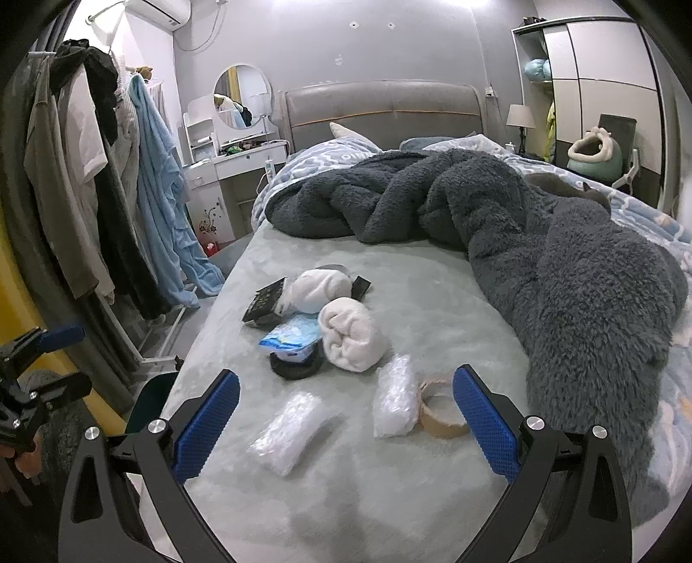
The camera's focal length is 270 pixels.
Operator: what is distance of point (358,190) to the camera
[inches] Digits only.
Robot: 18.9
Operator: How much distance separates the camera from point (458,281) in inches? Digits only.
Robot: 13.3
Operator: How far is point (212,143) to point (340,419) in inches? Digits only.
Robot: 81.8
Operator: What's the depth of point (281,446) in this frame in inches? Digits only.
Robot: 6.1
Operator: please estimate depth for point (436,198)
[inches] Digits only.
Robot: 14.3
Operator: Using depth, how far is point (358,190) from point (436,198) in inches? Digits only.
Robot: 6.7
